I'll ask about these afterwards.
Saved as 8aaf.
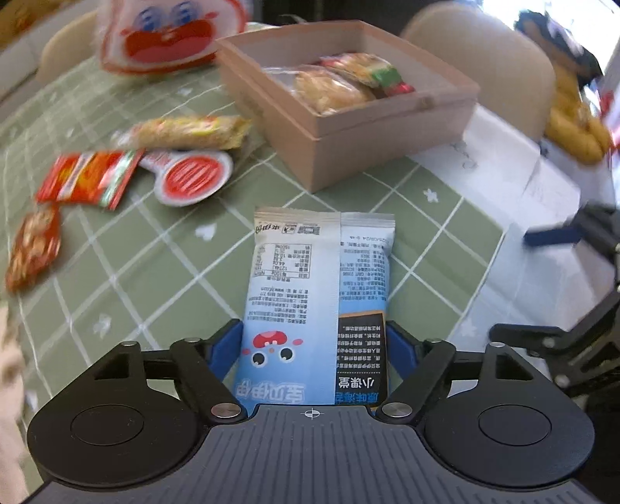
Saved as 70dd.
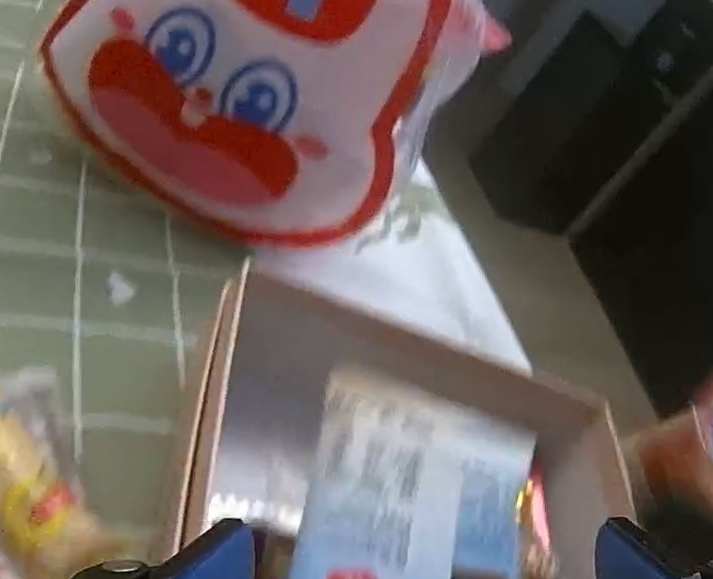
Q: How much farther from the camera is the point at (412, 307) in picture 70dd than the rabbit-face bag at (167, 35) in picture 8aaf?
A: 17.6 cm
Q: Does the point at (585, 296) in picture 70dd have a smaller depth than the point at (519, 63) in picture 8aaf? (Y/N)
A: N
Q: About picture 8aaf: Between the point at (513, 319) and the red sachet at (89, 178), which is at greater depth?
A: The red sachet at (89, 178)
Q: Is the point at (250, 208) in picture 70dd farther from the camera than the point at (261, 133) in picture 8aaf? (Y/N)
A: Y
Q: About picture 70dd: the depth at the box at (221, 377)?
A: ~24.0 cm
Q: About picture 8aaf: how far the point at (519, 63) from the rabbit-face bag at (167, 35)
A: ~65.7 cm
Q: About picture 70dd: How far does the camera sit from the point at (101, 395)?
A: ~28.6 cm
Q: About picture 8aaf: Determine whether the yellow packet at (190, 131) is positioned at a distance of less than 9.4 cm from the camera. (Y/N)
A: N
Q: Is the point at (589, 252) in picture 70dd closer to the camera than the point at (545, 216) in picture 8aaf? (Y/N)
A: N
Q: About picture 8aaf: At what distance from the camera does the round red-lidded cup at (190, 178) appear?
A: ~19.9 cm
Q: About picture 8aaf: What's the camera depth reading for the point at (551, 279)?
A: ~19.1 cm
